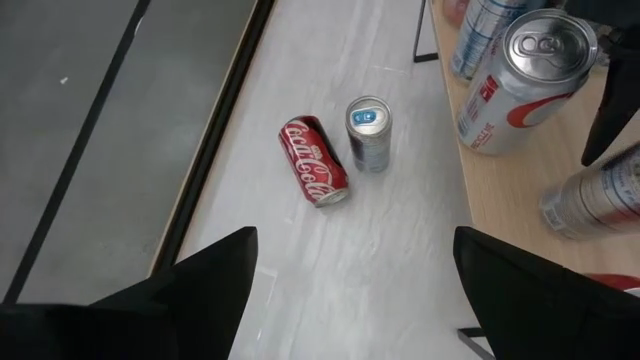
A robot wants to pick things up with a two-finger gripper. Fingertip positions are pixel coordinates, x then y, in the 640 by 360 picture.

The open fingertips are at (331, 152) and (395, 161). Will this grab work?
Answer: No

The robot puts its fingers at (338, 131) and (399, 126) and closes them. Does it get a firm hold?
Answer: Yes

